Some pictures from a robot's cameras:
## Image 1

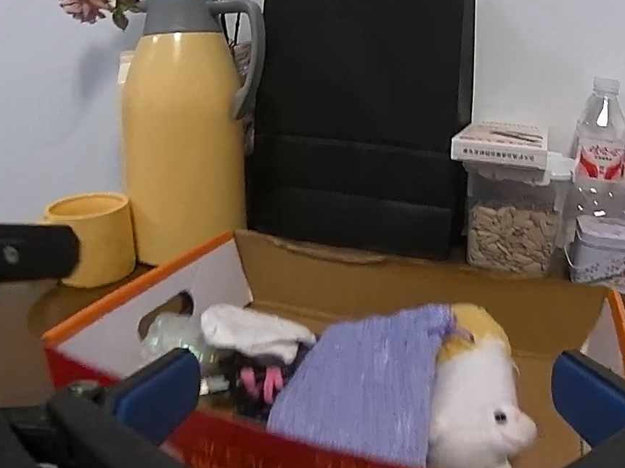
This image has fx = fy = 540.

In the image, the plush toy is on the right.
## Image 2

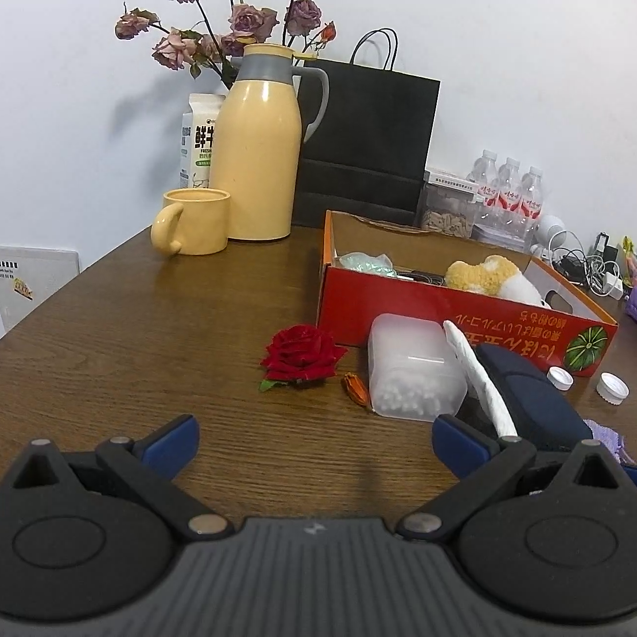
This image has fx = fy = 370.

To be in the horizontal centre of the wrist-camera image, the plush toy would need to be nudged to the left.
